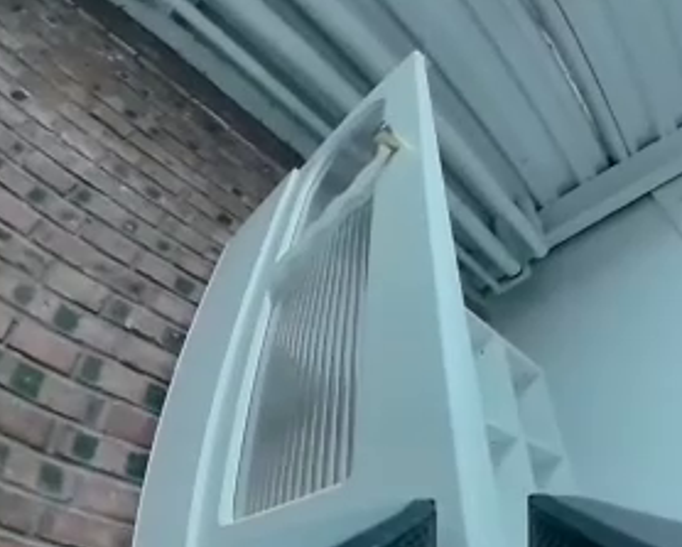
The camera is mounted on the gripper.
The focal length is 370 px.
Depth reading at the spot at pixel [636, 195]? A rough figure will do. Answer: around 1.4 metres
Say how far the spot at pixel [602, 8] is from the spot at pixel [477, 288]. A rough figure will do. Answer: around 1.4 metres
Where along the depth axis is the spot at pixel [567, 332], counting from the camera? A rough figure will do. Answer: around 1.4 metres
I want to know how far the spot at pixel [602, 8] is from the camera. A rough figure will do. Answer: around 1.1 metres
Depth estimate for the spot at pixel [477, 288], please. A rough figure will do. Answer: around 1.8 metres
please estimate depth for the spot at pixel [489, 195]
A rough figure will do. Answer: around 1.3 metres
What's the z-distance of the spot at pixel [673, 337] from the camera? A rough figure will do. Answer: around 1.0 metres
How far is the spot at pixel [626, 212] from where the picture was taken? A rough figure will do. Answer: around 1.5 metres
